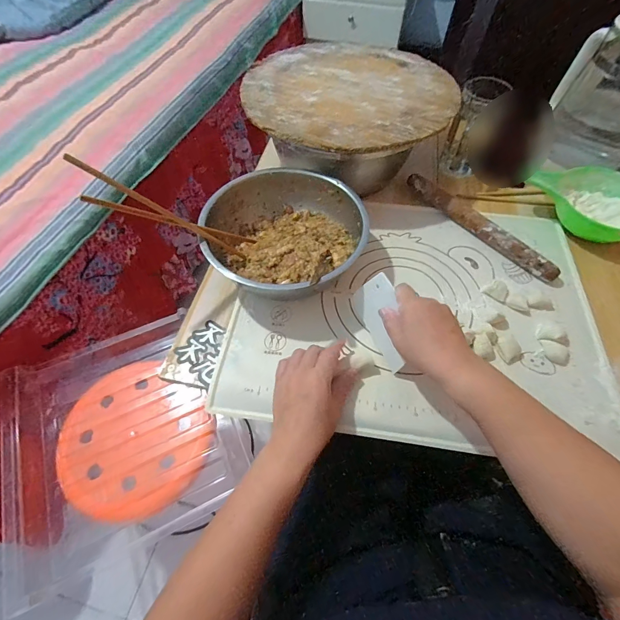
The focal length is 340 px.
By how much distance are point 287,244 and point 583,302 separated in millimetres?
438

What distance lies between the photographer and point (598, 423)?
39.4cm

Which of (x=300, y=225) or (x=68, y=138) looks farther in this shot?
(x=68, y=138)

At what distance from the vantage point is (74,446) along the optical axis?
588 mm

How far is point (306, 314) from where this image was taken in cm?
47.7

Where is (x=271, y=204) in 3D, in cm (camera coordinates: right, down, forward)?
(-6.3, -17.4, 55.3)

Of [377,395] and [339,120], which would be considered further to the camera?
[339,120]

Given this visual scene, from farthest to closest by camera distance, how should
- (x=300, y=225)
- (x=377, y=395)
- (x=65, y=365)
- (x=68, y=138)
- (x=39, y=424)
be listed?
1. (x=68, y=138)
2. (x=65, y=365)
3. (x=39, y=424)
4. (x=300, y=225)
5. (x=377, y=395)

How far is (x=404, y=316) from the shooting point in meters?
0.36

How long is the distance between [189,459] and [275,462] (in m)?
0.34

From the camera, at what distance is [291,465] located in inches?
12.76

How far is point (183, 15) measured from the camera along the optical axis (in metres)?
1.17

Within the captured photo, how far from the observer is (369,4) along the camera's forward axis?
4.599 ft

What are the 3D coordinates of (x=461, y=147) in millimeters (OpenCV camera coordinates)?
(257, -275, 570)

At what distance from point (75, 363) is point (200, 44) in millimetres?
988

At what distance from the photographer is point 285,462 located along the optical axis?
32.5 centimetres

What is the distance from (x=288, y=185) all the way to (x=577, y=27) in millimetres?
806

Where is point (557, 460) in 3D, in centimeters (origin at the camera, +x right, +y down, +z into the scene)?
(20.5, 12.5, 27.8)

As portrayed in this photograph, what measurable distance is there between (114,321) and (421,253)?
0.71 meters

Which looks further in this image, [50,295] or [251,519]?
[50,295]

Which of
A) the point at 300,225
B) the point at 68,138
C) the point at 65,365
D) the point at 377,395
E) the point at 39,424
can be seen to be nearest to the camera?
the point at 377,395

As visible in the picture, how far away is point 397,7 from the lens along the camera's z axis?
1388mm

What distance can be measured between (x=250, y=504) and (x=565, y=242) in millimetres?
598
